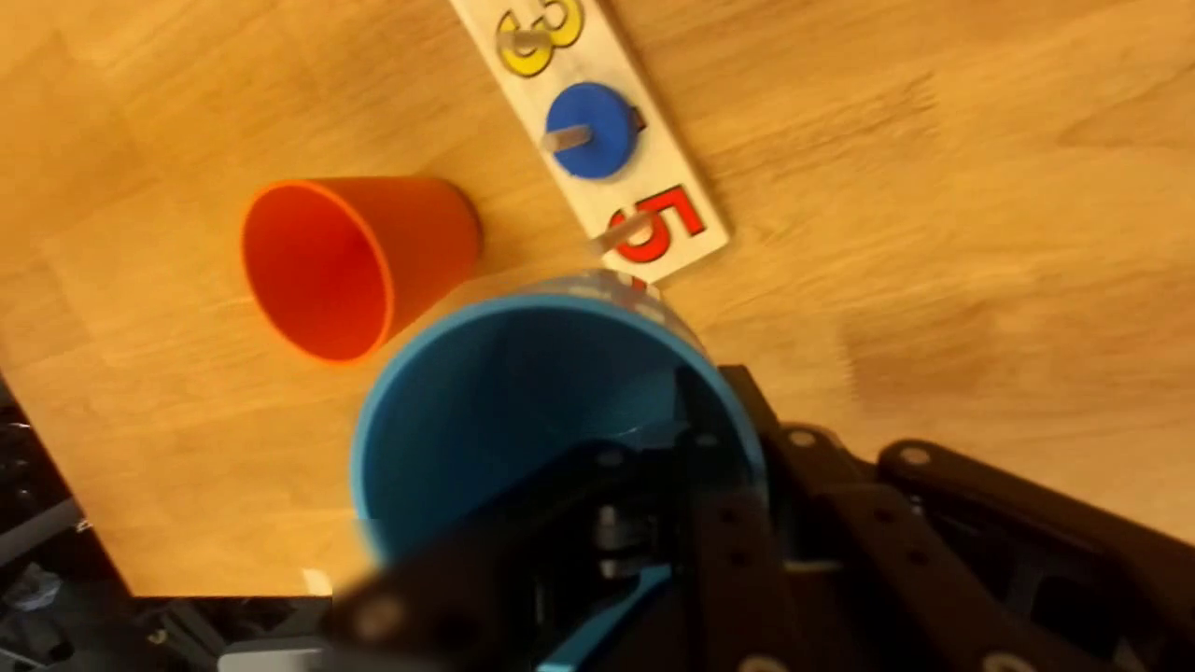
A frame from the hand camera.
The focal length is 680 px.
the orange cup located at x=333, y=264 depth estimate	12.6 inches
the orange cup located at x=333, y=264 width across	3.8 inches
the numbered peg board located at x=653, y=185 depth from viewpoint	11.0 inches
